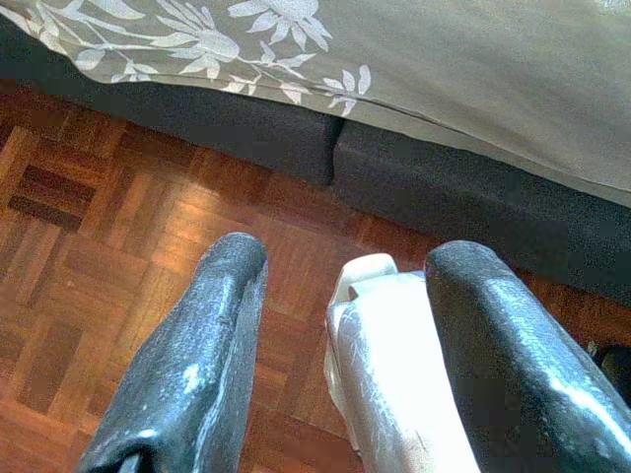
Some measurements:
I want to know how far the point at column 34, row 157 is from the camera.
The distance from the camera to the point at column 34, row 157 is 0.67 meters.

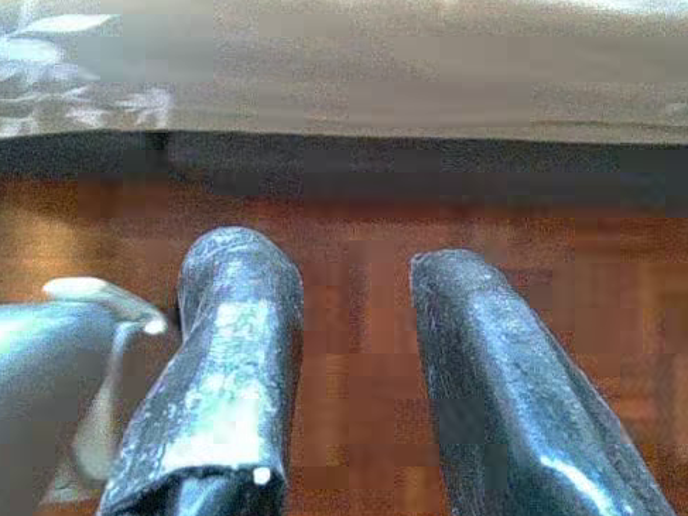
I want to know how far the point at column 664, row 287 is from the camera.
The distance from the camera to the point at column 664, row 287 is 0.83 meters.

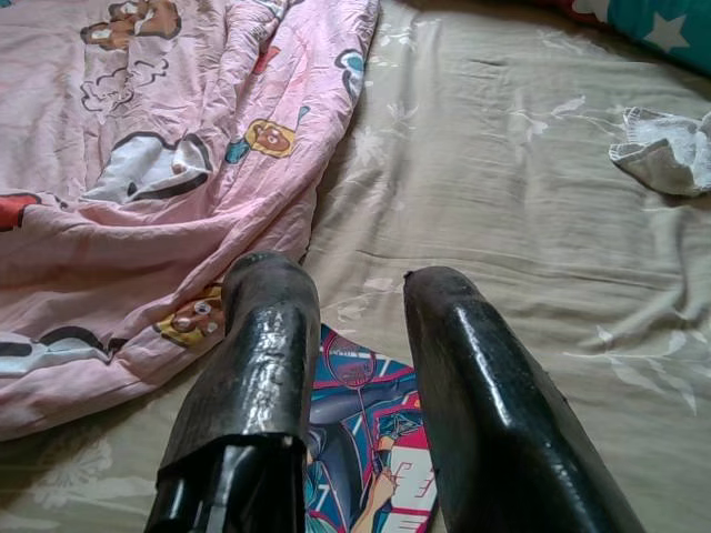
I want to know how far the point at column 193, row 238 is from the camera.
The distance from the camera to the point at column 193, row 238 is 0.43 meters.

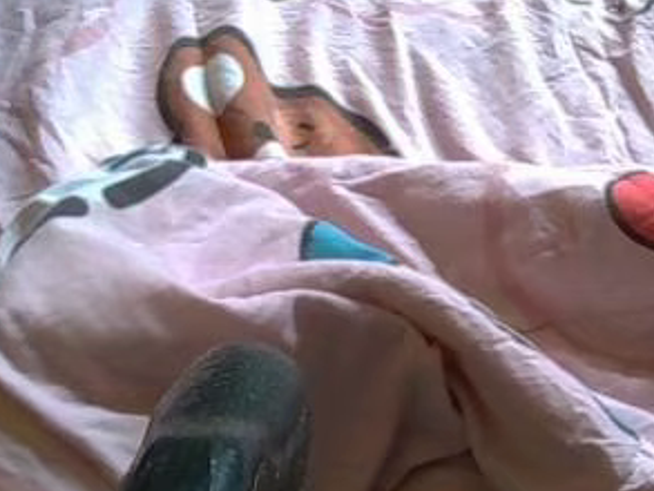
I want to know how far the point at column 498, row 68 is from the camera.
The distance from the camera to the point at column 498, row 68 is 0.58 meters.

